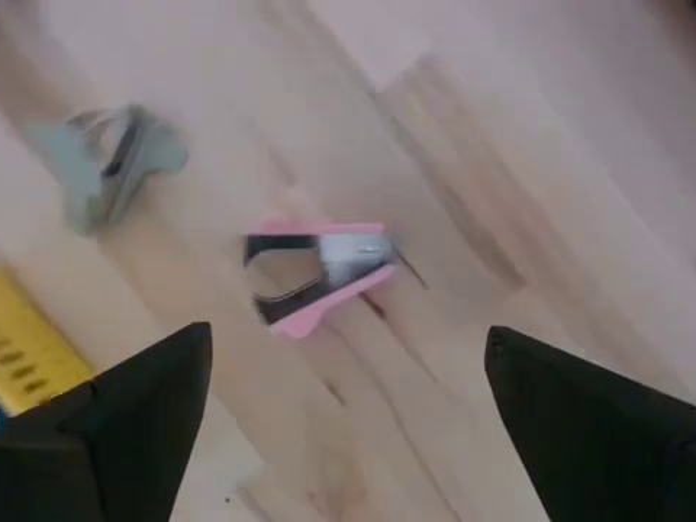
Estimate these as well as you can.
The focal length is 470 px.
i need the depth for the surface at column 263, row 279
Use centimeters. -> 18.9 cm
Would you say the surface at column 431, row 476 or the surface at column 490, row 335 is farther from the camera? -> The surface at column 431, row 476
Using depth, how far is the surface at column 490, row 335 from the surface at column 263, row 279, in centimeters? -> 10.4 cm
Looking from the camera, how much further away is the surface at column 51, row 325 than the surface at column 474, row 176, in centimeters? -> 2.9 cm
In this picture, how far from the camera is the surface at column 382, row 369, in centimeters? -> 18.7 cm
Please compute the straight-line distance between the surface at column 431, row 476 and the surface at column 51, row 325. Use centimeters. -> 17.8 cm
